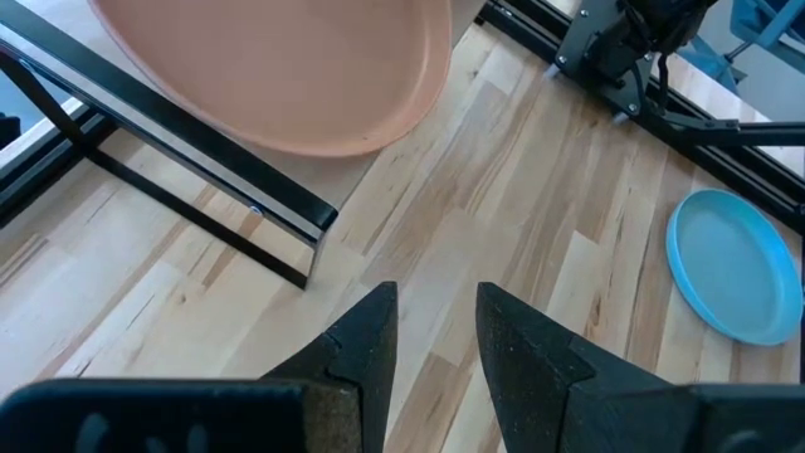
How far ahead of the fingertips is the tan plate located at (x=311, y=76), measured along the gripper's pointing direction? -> Roughly 14.4 centimetres
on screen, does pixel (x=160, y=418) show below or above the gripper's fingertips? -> Below
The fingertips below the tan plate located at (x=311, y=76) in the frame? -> Yes
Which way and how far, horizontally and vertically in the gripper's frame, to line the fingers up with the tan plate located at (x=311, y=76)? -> 6.3 centimetres left, 5.9 centimetres up
